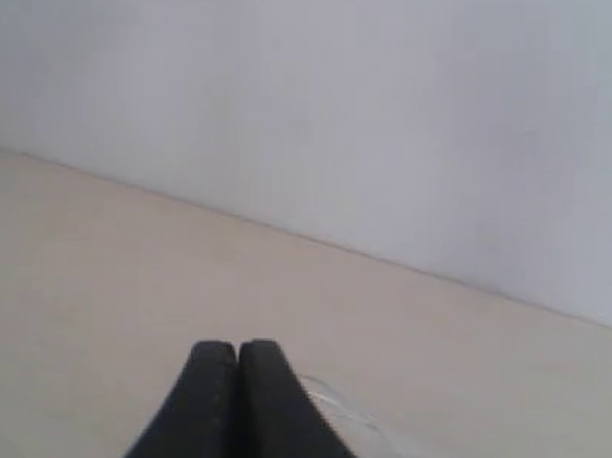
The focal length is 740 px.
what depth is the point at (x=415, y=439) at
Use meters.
0.549 m.
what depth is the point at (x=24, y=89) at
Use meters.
1.028 m.
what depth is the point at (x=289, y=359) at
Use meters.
0.628 m.
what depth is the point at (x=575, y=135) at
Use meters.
0.671 m.
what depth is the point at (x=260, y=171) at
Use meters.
0.864 m.
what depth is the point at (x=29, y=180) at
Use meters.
0.957 m.
